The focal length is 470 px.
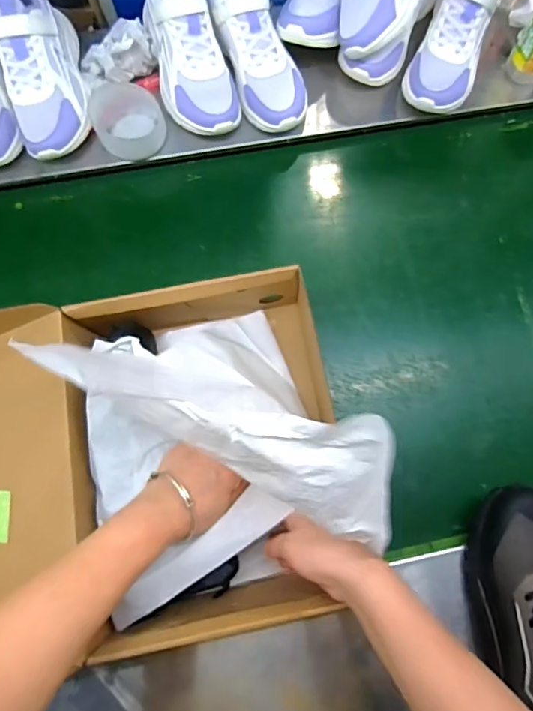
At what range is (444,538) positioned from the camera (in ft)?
1.86

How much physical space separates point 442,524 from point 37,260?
2.044 ft

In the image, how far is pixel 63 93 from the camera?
1.926ft

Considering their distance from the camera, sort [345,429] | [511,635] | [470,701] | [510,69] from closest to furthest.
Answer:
[345,429]
[470,701]
[511,635]
[510,69]

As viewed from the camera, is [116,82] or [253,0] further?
[116,82]

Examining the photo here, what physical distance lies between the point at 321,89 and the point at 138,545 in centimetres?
62.9

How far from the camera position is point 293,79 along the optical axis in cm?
59.6

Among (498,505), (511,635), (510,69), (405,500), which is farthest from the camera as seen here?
(510,69)

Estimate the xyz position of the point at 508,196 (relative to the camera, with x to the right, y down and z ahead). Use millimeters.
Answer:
(348, -228, 641)

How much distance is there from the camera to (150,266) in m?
0.65

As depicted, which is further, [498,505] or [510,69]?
[510,69]

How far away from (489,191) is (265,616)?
1.966 feet

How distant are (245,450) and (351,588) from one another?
0.18 metres

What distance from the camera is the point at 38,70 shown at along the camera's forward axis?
0.57 m

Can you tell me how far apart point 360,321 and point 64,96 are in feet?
1.57

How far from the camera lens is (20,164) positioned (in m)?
0.64

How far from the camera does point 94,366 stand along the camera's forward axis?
0.36 metres

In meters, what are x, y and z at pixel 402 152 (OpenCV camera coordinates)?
(0.199, -0.296, 0.653)

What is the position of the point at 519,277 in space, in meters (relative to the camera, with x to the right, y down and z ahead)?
(0.345, -0.108, 0.619)

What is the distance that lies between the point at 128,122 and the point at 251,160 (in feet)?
0.57

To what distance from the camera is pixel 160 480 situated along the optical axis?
46.4cm

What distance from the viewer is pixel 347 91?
2.172 ft

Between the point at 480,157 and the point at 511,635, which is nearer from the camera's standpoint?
the point at 511,635
